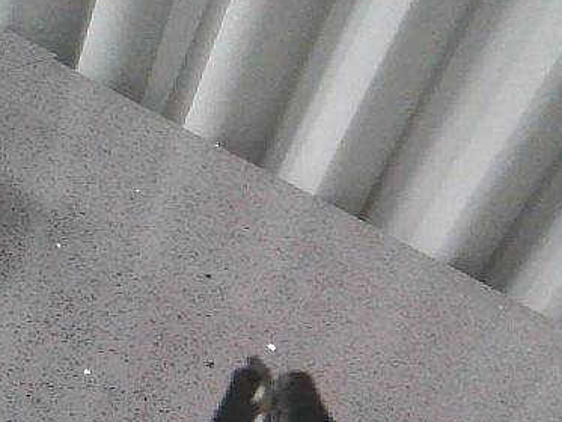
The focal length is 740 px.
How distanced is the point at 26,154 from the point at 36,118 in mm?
66

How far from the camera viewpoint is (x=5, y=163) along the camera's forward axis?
21.37 inches

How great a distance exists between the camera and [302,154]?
0.715m

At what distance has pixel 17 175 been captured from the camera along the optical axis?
0.536 meters

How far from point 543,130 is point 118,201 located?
0.367 metres

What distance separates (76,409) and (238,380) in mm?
296

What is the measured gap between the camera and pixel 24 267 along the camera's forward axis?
0.452 meters

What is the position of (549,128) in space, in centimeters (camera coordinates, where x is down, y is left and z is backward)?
(-7.1, -23.3, -64.5)

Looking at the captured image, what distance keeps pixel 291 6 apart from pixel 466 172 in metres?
0.219

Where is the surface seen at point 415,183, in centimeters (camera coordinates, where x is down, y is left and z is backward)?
(-2.7, -12.9, -70.7)

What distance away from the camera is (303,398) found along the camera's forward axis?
0.101 metres

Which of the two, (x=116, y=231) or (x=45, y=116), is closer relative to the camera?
(x=116, y=231)

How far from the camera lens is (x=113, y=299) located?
458 millimetres

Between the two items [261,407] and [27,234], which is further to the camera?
[27,234]

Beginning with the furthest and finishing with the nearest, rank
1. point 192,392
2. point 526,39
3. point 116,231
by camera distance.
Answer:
point 526,39 → point 116,231 → point 192,392

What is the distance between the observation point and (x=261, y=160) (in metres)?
0.753

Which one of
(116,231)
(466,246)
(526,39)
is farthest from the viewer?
(466,246)

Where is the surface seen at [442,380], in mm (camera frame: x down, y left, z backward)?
(121, -115, -524)

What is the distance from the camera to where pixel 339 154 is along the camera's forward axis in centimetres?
69.1

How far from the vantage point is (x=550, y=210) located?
68.2 centimetres

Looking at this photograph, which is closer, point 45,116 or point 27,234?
point 27,234

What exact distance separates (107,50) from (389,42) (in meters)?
0.280

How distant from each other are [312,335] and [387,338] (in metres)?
0.066
